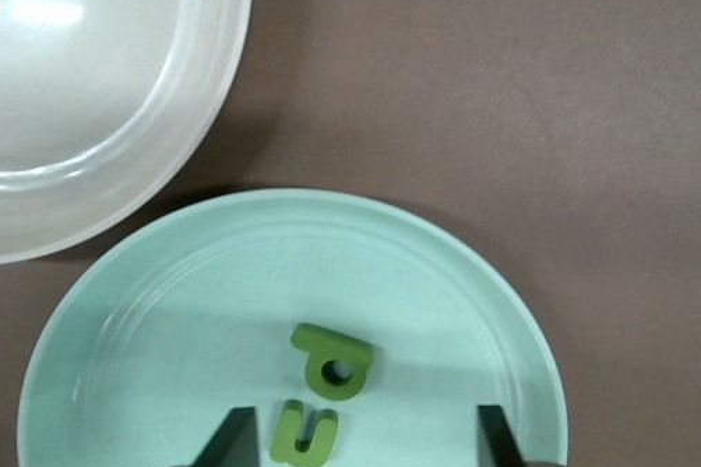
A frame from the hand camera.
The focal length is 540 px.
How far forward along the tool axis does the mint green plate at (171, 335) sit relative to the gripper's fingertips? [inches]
The mint green plate at (171, 335): 1.9 in.
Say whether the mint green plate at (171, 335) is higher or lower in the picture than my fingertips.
In the picture, the mint green plate at (171, 335) appears higher than the fingertips.
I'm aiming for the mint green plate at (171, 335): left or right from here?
My answer: left.
